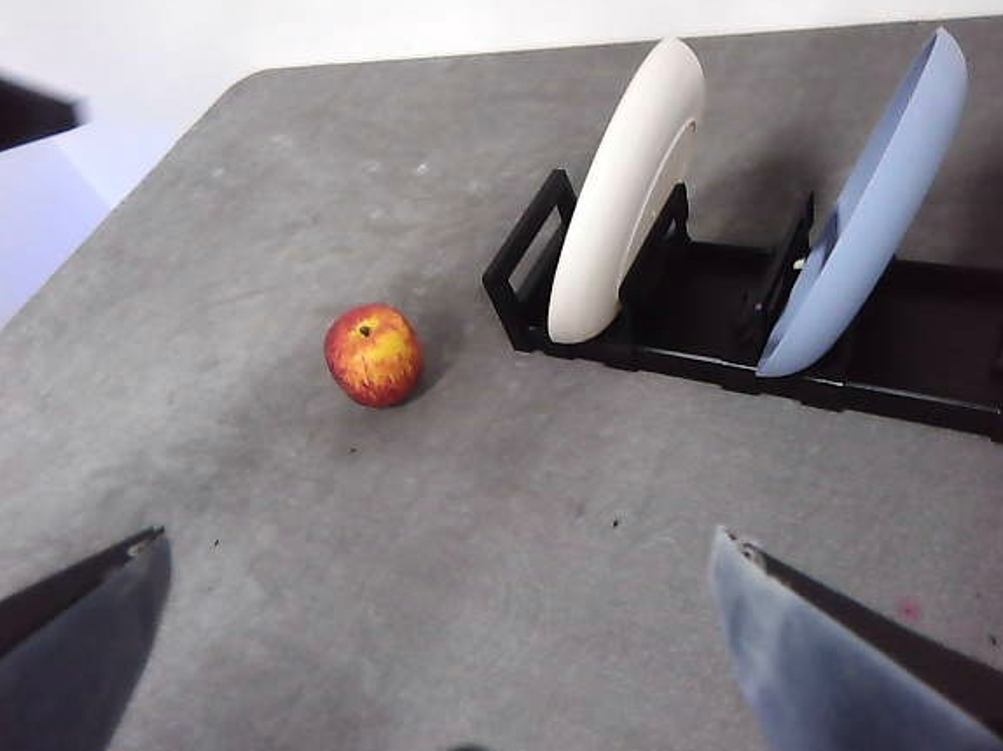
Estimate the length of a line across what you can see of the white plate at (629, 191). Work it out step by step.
Real span ~ 17.9 cm
Edge pixels: (559, 343), (692, 50)
Span in pixels = sqrt((692 - 559)**2 + (343 - 50)**2) = 322 px
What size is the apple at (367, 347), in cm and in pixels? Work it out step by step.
Real span ~ 7.9 cm
Edge pixels: (337, 317), (411, 391)
Span in pixels = sqrt((411 - 337)**2 + (391 - 317)**2) = 105 px
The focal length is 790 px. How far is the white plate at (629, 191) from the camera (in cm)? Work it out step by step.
Depth = focal length * real span / span in pixels = 790 * 17.9 / 322 = 43.9 cm
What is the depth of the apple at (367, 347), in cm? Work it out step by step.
Depth = focal length * real span / span in pixels = 790 * 7.9 / 105 = 59.4 cm
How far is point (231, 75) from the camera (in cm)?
113.2
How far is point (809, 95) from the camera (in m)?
0.651
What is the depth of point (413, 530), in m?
0.533
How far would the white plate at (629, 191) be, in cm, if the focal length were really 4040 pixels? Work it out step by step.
Depth = focal length * real span / span in pixels = 4040 * 17.9 / 322 = 224.6 cm
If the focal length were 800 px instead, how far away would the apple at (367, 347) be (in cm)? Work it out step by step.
Depth = focal length * real span / span in pixels = 800 * 7.9 / 105 = 60.2 cm
